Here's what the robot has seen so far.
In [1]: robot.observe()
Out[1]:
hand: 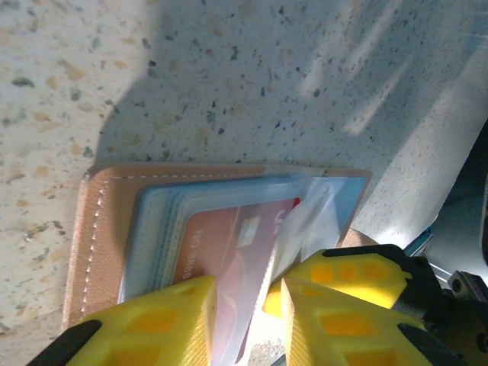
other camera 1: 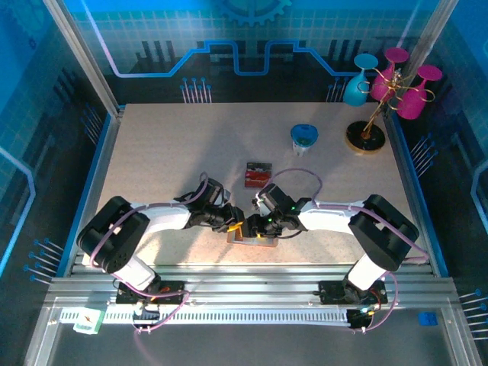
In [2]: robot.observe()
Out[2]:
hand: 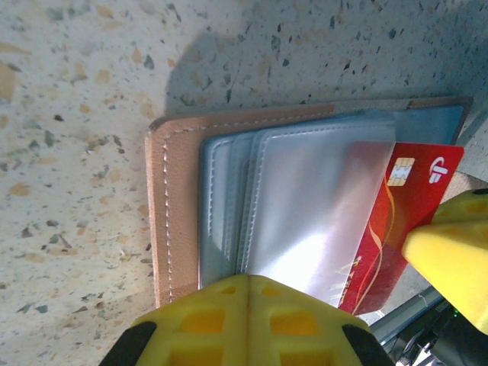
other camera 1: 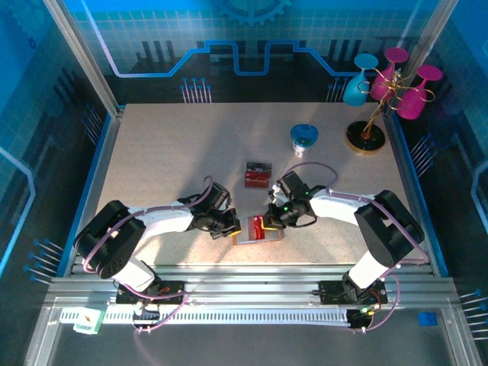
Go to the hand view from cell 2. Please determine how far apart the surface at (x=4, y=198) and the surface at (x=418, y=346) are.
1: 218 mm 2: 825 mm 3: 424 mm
3
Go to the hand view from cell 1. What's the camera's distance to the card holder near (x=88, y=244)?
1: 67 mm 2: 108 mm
1
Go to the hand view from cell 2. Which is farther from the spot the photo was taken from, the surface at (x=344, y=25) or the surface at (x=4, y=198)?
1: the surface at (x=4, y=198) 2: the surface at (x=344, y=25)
2
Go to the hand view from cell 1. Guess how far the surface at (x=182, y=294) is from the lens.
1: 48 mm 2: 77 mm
2
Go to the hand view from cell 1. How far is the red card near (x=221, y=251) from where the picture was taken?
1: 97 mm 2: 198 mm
1
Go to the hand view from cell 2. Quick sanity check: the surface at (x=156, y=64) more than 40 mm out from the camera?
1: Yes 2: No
1
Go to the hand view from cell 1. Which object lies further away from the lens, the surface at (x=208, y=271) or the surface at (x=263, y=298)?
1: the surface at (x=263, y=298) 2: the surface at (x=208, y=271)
1
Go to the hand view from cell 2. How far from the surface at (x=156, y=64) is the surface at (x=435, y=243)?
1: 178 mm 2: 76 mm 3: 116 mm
3
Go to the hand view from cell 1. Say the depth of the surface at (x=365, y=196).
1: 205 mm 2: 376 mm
1
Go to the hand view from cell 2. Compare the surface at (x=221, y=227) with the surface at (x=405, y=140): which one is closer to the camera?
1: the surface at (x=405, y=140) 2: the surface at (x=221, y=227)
2
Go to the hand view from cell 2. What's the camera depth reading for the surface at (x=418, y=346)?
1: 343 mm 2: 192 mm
1
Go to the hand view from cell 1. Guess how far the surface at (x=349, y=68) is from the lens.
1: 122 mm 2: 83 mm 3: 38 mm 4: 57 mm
1
